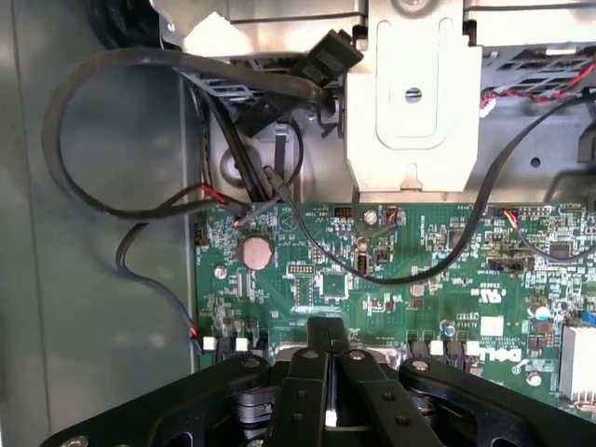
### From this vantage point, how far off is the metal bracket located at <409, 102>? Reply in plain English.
Maybe 5.4 inches.

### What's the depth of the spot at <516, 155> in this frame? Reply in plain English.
8.8 inches or so.

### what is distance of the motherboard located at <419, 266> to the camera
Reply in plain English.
It's roughly 8.7 inches from the lens.

